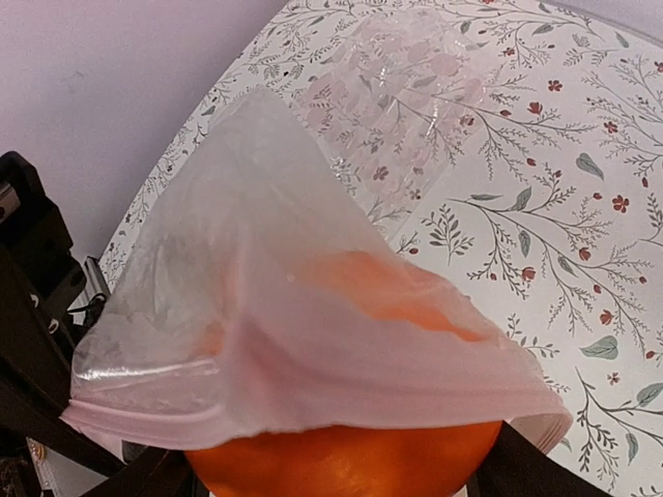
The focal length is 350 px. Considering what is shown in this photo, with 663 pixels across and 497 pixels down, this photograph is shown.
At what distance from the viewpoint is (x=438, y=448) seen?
6.5 cm

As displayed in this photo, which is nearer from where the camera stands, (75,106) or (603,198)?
(603,198)

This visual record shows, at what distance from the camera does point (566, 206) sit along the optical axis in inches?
10.19

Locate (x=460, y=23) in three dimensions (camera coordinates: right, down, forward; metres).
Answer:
(0.162, -0.283, 0.366)

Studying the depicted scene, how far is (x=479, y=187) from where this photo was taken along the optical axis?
11.83 inches

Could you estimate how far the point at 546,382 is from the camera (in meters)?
0.23

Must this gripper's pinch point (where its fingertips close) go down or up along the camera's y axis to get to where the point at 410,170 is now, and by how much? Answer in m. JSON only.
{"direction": "up", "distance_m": 0.127}

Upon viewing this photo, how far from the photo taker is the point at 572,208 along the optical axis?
0.840 feet

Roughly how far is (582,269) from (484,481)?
23.7 centimetres

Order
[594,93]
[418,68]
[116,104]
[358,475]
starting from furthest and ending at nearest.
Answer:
[116,104]
[418,68]
[594,93]
[358,475]

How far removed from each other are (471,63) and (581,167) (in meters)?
0.17

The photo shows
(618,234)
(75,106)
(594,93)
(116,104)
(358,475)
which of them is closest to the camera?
(358,475)

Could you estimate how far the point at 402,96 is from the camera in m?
0.37

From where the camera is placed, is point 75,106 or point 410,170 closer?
point 410,170

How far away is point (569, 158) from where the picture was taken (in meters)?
0.27

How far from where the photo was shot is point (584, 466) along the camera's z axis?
0.19 m

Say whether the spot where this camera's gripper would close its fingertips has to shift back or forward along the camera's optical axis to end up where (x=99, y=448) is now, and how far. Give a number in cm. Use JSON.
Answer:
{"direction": "back", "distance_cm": 2.5}

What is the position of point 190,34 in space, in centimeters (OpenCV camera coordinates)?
(-25.7, -38.1, 52.1)

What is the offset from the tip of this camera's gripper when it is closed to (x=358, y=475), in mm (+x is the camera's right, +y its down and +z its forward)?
(4, -4, -29)

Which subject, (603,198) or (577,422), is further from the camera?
(603,198)

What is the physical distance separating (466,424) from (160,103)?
66.6cm

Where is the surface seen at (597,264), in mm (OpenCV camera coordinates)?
(217, 15, 234)

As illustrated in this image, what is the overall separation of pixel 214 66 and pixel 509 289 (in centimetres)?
62.4

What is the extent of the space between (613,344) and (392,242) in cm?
21.7

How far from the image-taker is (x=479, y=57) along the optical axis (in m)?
0.34

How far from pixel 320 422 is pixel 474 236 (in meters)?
0.26

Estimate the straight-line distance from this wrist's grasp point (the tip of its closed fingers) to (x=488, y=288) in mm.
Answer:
220
